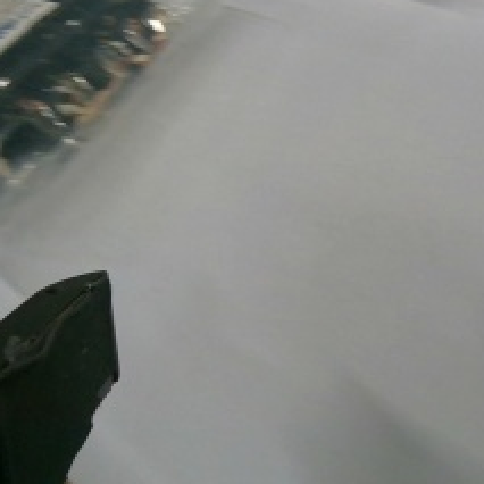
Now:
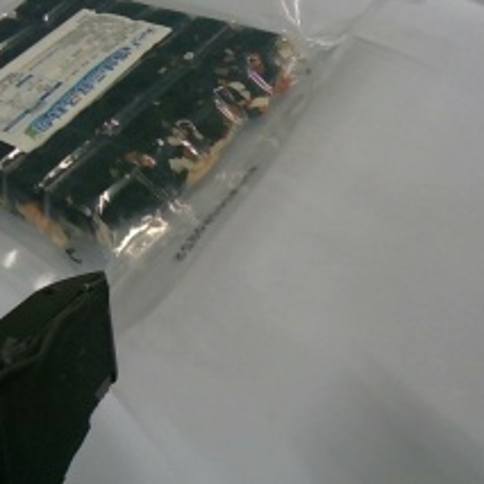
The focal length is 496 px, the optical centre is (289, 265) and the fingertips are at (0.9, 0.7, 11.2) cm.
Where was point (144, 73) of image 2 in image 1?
[34, 39]
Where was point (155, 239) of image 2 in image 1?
[50, 172]
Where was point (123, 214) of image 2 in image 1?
[18, 150]
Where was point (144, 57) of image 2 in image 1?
[34, 27]
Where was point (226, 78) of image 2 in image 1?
[107, 38]
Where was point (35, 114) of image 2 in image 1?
out of view
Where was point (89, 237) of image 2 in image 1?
out of view
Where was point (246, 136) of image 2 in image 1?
[129, 86]
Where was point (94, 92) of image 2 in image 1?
out of view
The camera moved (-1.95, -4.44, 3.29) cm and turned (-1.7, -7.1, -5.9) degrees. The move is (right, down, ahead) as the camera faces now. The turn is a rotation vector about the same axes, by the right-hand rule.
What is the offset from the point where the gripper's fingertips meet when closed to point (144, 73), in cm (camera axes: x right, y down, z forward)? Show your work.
Same point in image 1: (34, 39)
Lens distortion: small
With the camera's turn undone = (34, 39) rotated by (1.7, 7.1, 5.9) degrees = (128, 12)
Parallax in y = 12 - 73 = -61 px
Pixels from centre = 12 - 265 = -253 px
Depth = (focal length · move down - pixels from centre · move ahead) / parallax = (496 · (-4.44) - (-253) · 3.29) / (-61) = (-2202.24 - (-832.37)) / (-61) = -1369.87 / (-61) = 22.5 cm
Right of the camera = (x - centre x) · depth / focal length = (144 - 289) · 22.5 / 496 = -6.6 cm
Down from the camera = (y - centre y) · depth / focal length = (73 - 265) · 22.5 / 496 = -8.7 cm
Offset = (right, down, depth) - fingertips = (-6.6, -8.7, 22.5) - (0.9, 0.7, 11.2) = (-7.5, -9.4, 11.3) cm
If I closed now, would that point be between the fingertips? no
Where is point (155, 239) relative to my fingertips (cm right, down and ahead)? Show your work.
Same point in image 1: (50, 172)
Lens distortion: small
With the camera's turn undone = (50, 172) rotated by (1.7, 7.1, 5.9) degrees = (131, 142)
Parallax in y = 142 - 239 = -97 px
Pixels from centre = 142 - 265 = -123 px
Depth = (focal length · move down - pixels from centre · move ahead) / parallax = (496 · (-4.44) - (-123) · 3.29) / (-97) = (-2202.24 - (-404.67)) / (-97) = -1797.57 / (-97) = 18.5 cm
Right of the camera = (x - centre x) · depth / focal length = (155 - 289) · 18.5 / 496 = -5.0 cm
Down from the camera = (y - centre y) · depth / focal length = (239 - 265) · 18.5 / 496 = -1.0 cm
Offset = (right, down, depth) - fingertips = (-5.0, -1.0, 18.5) - (0.9, 0.7, 11.2) = (-5.9, -1.7, 7.3) cm
If I closed now, would that point be between the fingertips? no
